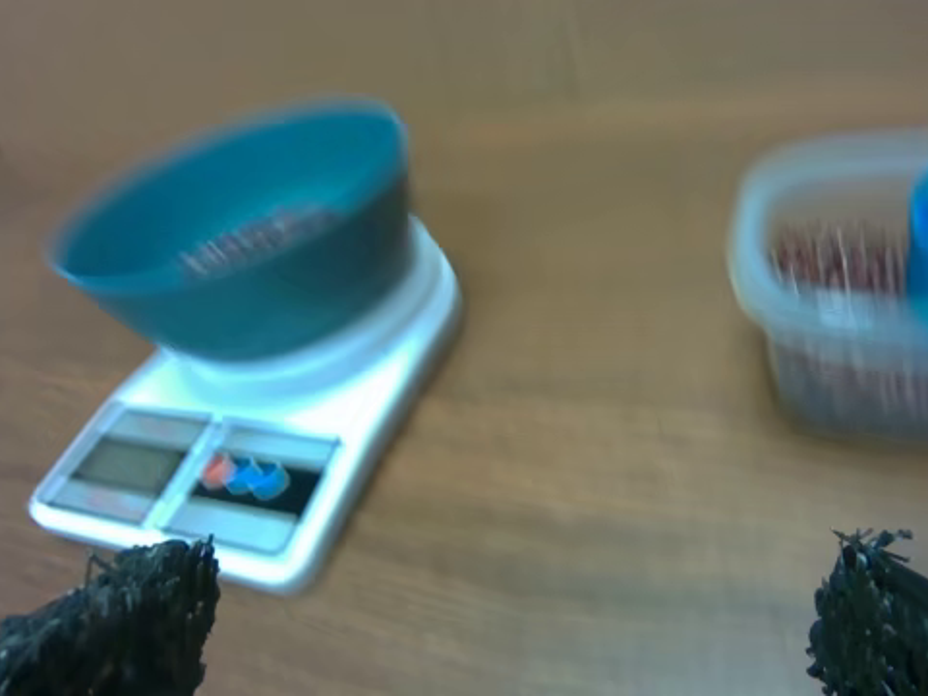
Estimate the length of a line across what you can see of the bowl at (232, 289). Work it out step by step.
Physical size ≈ 13.5 cm
Edges: (91, 298), (407, 185)
Apparent size = √((407 − 91)² + (298 − 185)²) = 336 px
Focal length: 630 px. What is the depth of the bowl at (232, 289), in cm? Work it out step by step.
Distance = focal length × physical size ÷ apparent size = 630 × 13.5 ÷ 336 = 25.3 cm
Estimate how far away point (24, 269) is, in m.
0.527
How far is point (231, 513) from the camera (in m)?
0.257
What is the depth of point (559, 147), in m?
0.507
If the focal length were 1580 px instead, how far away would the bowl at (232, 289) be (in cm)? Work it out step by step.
Distance = focal length × physical size ÷ apparent size = 1580 × 13.5 ÷ 336 = 63.5 cm
